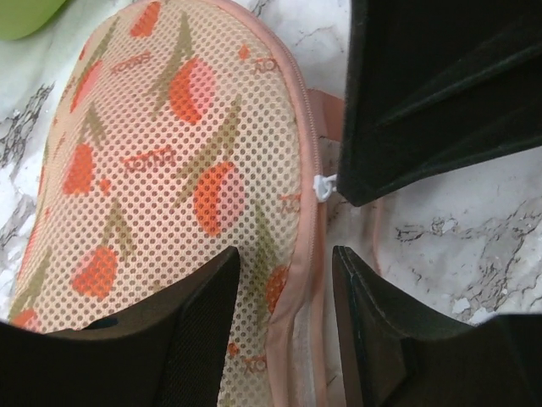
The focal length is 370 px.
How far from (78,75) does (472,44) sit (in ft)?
0.633

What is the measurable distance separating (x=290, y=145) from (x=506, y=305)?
0.122 m

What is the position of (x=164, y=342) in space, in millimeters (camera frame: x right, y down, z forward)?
(-20, 27, 72)

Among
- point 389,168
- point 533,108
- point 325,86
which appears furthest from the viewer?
point 325,86

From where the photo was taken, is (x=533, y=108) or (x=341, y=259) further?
(x=341, y=259)

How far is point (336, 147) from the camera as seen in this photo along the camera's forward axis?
187 millimetres

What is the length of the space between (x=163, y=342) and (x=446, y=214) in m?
0.146

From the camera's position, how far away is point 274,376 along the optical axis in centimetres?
14.6

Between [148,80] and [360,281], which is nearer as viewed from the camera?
[360,281]

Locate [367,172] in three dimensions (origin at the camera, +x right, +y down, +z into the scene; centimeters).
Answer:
(3.2, -1.0, 11.9)

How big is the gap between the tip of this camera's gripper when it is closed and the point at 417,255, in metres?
0.070

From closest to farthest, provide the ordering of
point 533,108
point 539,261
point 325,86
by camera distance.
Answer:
point 533,108, point 539,261, point 325,86

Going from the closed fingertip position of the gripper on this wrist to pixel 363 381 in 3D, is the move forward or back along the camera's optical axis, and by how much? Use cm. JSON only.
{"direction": "back", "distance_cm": 6.5}

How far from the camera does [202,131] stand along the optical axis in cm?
15.0

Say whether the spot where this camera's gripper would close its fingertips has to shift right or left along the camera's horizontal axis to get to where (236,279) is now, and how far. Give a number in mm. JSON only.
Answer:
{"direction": "left", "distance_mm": 19}

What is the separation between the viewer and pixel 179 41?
6.56 inches

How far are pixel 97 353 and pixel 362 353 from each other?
0.195 ft

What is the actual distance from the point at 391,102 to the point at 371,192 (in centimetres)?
3.5

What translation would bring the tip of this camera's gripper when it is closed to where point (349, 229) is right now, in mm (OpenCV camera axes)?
(35, -7, 38)

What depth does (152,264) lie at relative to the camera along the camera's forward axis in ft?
0.494

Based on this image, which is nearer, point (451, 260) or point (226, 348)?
point (226, 348)

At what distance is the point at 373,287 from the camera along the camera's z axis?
0.095 m

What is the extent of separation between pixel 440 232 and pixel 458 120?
0.286ft

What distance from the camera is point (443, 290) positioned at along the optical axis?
0.548ft

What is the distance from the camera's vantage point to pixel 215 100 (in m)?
0.151

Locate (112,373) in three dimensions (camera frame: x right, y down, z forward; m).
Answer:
(-0.023, 0.025, 0.054)

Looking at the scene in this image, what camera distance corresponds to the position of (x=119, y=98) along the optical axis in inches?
6.66
